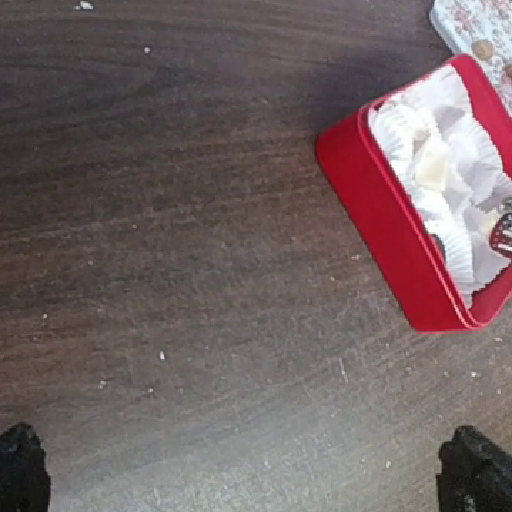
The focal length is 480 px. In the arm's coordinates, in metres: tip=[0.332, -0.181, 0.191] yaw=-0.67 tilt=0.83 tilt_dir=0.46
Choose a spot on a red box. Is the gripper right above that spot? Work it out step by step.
Red box: pixel (355, 164)
Spot straight below the gripper: (107, 394)
Error right in the picture ≈ 0.149 m
Error up in the picture ≈ 0.150 m
Picture right, in the arm's axes = (cos(yaw), sin(yaw)) = (cos(-0.67), sin(-0.67)) = (0.784, -0.621)
Picture up, in the arm's axes = (-sin(yaw), cos(yaw)) = (0.621, 0.784)
Move = error right × picture right + error up × picture up = 0.149 × (0.784, -0.621) + 0.150 × (0.621, 0.784) = (0.210, 0.025) m
New position = tip + move = (0.332, -0.181) + (0.210, 0.025) = (0.542, -0.156) m
Length of the move = √(0.210² + 0.025²) = 0.211 m
Lined up (within 0.02 m)? 0.211 ≥ 0.02, so no
